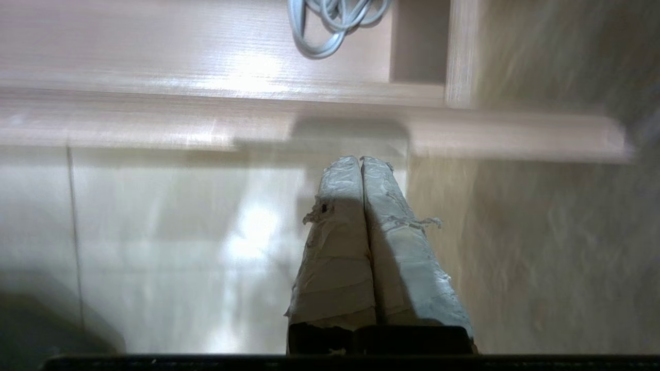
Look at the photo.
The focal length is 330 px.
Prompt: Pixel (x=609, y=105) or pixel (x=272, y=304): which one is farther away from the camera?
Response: pixel (x=272, y=304)

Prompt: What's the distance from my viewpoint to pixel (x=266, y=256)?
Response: roughly 53.3 cm

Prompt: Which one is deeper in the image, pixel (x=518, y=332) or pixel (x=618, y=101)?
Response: pixel (x=518, y=332)

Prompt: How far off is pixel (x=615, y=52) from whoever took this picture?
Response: roughly 19.9 cm

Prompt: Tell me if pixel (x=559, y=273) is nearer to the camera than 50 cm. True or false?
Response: true

